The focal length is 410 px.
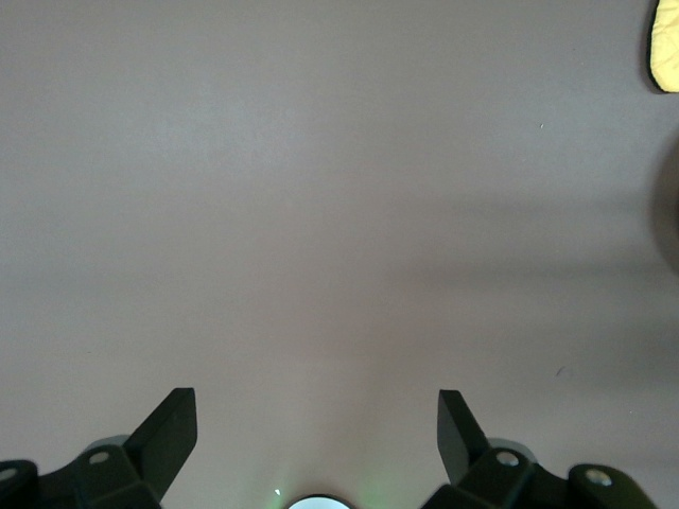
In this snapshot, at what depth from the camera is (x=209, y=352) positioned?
66.5 cm

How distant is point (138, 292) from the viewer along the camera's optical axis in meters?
0.646

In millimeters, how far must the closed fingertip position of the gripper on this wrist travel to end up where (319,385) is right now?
526

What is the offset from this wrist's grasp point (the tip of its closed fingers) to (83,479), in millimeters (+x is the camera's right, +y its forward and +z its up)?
(-51, -67, 10)

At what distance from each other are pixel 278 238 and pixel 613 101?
1.650ft

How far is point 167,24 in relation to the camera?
55.6 centimetres

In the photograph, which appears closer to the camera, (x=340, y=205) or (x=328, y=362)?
(x=340, y=205)

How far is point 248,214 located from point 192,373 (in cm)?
28.5

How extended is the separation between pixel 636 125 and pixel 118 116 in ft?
2.382

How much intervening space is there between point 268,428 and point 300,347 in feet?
0.532

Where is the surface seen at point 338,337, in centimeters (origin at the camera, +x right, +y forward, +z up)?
(-0.6, 64.9, -12.4)

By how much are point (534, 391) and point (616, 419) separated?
0.146 meters

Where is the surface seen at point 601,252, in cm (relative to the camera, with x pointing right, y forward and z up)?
(38.0, 60.1, 0.9)

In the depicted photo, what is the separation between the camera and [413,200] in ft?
1.949

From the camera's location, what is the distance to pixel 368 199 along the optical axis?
59.6 centimetres

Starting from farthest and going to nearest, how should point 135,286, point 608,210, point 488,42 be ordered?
point 135,286 > point 608,210 > point 488,42

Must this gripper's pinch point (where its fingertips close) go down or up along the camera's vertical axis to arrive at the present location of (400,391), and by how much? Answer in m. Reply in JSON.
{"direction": "down", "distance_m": 0.153}

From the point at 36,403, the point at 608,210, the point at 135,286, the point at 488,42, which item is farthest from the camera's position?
the point at 36,403

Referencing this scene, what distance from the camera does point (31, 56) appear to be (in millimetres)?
573

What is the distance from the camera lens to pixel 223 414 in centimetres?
69.0

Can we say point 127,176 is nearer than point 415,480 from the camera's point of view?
Yes

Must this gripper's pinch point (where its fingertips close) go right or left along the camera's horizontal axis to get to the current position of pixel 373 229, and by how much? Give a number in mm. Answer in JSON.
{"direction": "right", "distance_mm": 56}

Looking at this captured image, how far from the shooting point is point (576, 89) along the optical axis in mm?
552

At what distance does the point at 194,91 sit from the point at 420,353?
1.683 ft

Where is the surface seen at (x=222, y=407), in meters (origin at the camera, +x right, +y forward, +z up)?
(-0.203, 0.688, -0.250)

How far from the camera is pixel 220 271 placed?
0.633m

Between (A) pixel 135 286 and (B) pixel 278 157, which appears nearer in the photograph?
(B) pixel 278 157
